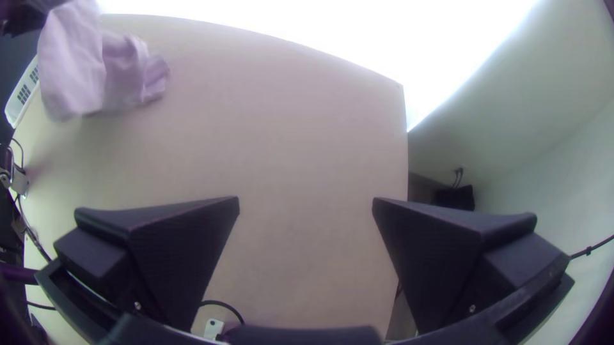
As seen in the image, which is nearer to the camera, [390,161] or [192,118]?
[192,118]

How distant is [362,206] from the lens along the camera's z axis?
1.275ft

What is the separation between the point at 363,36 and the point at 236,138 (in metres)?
0.580

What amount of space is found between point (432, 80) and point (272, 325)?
916 mm

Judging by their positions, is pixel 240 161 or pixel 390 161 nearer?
pixel 240 161

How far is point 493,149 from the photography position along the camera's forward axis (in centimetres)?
91.1

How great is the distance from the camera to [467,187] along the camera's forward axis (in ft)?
4.323

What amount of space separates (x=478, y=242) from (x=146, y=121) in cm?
49.2

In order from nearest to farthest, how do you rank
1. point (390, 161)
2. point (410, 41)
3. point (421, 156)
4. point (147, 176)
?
point (147, 176), point (390, 161), point (410, 41), point (421, 156)

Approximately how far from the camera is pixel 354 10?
0.613 metres

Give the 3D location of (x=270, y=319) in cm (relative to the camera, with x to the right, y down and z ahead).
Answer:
(-5.8, 27.2, 26.3)

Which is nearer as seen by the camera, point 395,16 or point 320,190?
point 320,190

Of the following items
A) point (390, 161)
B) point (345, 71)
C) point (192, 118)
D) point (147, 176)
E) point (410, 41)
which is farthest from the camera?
point (410, 41)

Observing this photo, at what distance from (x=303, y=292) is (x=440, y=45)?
81.8cm

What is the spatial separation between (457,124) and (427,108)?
204 mm

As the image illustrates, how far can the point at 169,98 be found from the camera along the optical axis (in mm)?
390

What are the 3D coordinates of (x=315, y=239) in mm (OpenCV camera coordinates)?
(13, 155, 342)

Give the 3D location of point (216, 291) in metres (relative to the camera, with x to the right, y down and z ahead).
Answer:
(-0.141, 0.224, 0.265)

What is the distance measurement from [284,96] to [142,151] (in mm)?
314

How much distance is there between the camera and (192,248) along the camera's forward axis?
63 mm

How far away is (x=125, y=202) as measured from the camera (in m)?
0.279

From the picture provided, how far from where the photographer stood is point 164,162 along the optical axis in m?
0.334

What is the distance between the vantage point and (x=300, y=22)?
2.309 feet
